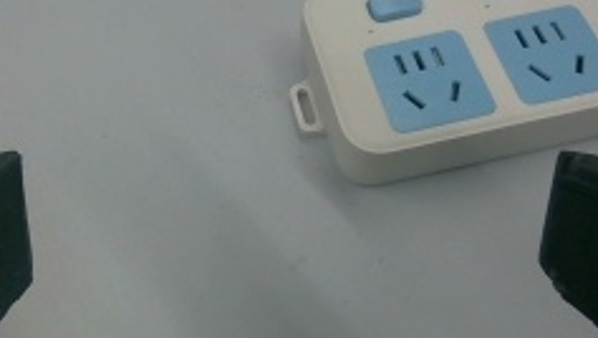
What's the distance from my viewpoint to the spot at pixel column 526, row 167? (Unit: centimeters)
20.4
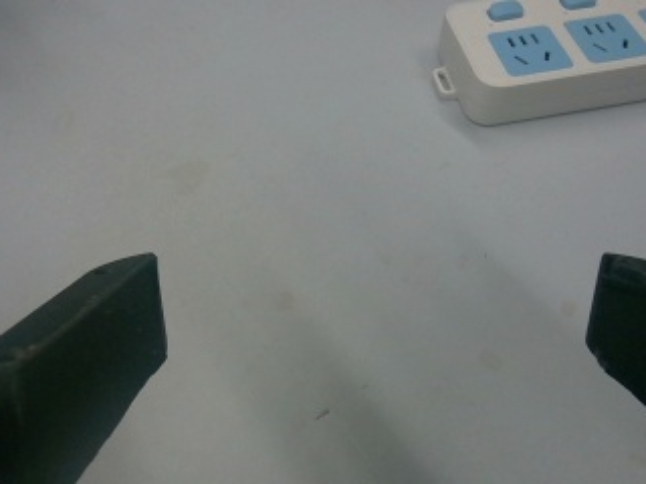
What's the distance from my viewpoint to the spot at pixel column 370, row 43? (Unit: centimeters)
27.4
